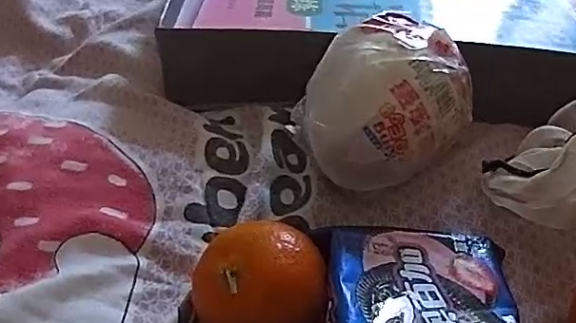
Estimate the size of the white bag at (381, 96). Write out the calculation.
True span ≈ 5.1 cm
Opposite edges: (343, 30), (423, 167)
Apparent span = √((423 − 343)² + (167 − 30)²) = 159 px
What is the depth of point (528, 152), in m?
0.179
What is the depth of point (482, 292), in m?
0.152
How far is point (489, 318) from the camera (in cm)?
14.3
